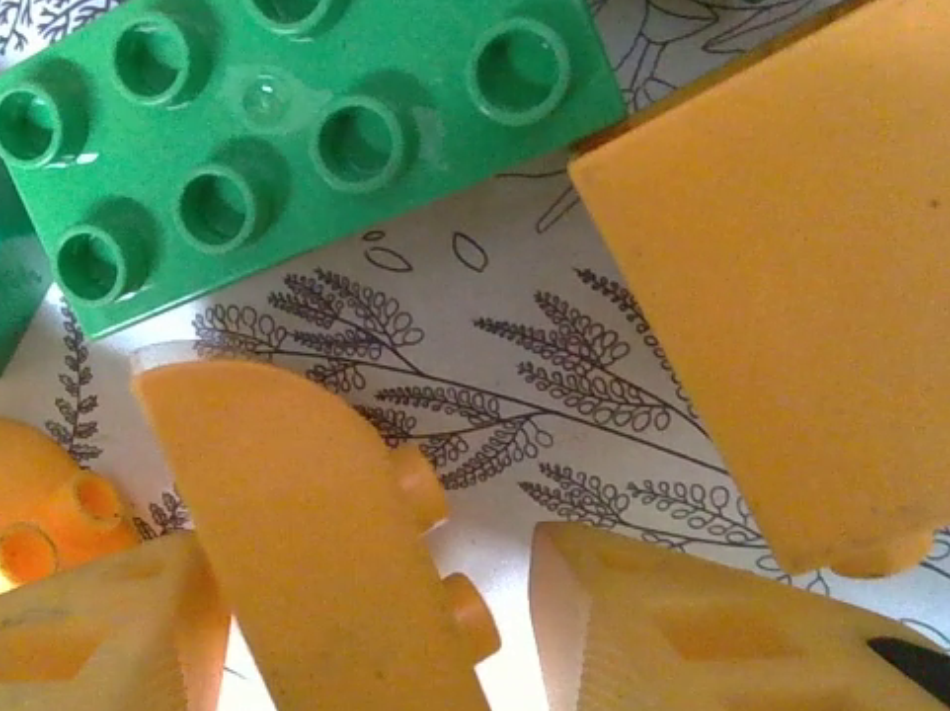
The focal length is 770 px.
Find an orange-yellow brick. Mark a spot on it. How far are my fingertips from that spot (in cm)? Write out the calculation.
Where the fingertips would meet: pixel (380, 561), depth ≈ 9.3 cm
Orange-yellow brick: pixel (297, 526), depth ≈ 7.5 cm
Ahead = object depth − fingertip depth = 7.5 − 9.3 = -1.8 cm
Right of the fingertips ≈ -0.8 cm
Down from the fingertips ≈ -1.0 cm
Straight-line distance = √(ahead² + right² + down²) = √((-1.8)² + (-0.8)² + (-1.0)²) = 2.2 cm
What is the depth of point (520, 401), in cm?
9.7
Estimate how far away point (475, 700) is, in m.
0.077
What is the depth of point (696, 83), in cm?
7.3
